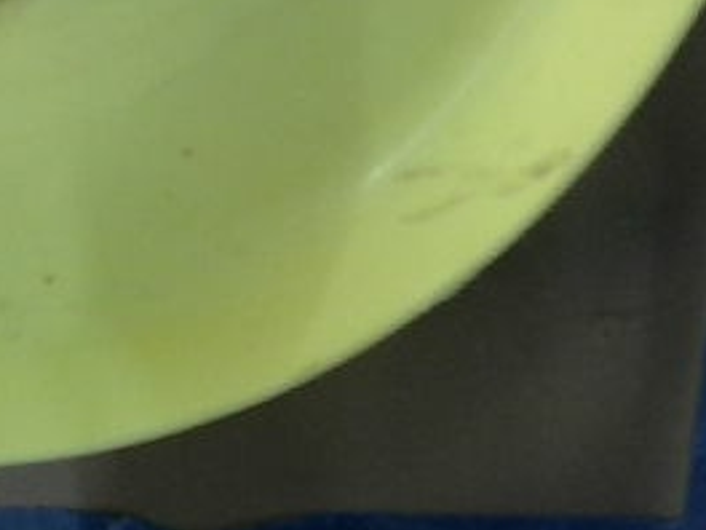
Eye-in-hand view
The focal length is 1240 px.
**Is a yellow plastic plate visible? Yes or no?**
yes

